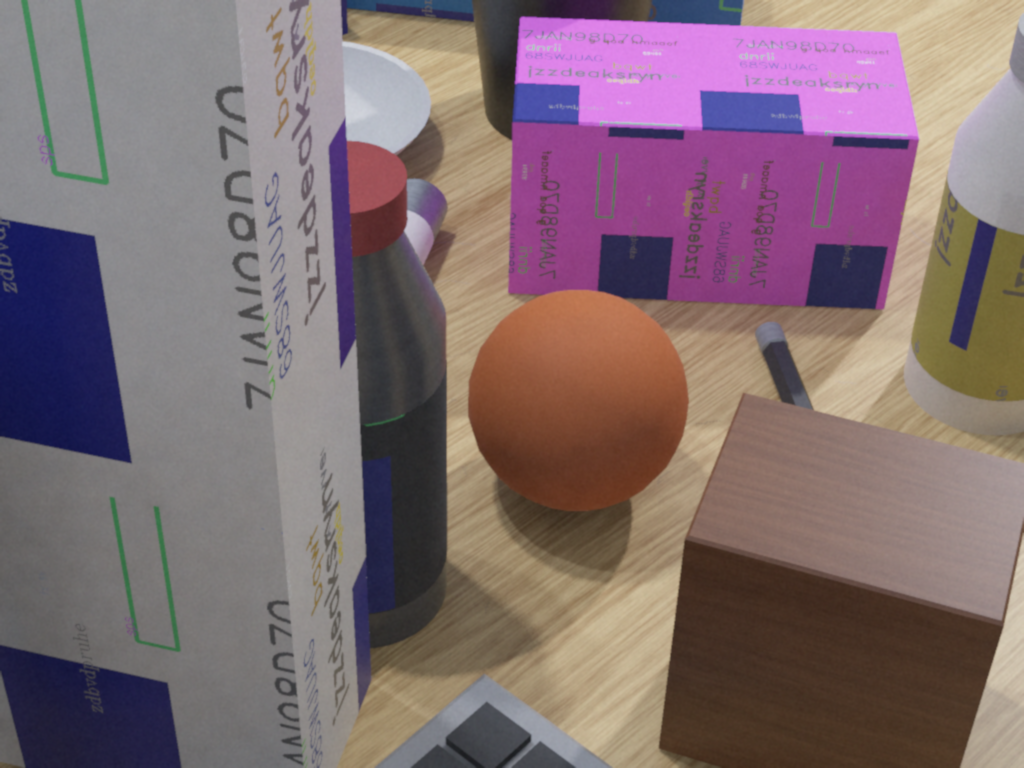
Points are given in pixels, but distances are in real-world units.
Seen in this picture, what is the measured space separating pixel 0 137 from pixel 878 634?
0.23m

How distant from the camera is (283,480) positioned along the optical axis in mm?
394

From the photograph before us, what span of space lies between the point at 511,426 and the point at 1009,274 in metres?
0.16

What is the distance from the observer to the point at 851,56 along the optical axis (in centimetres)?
62.9

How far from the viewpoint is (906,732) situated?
18.18 inches

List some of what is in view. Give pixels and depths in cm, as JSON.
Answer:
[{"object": "box", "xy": [709, 162], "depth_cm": 60.4}]

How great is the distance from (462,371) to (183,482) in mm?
224

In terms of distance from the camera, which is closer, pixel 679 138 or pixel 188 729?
pixel 188 729

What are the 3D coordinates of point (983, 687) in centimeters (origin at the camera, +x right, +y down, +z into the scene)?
(11.3, 7.3, 44.2)

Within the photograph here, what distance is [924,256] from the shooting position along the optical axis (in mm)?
666

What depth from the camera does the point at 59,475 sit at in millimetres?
408

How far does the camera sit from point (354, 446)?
44.8 centimetres

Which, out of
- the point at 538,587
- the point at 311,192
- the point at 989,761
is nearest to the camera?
the point at 311,192

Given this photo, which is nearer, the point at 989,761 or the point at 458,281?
the point at 989,761

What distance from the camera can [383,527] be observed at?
0.49 m

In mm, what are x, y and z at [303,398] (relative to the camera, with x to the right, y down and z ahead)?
(-45, 3, 397)

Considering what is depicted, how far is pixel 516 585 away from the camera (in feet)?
1.79

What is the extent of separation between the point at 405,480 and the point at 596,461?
6.7 cm
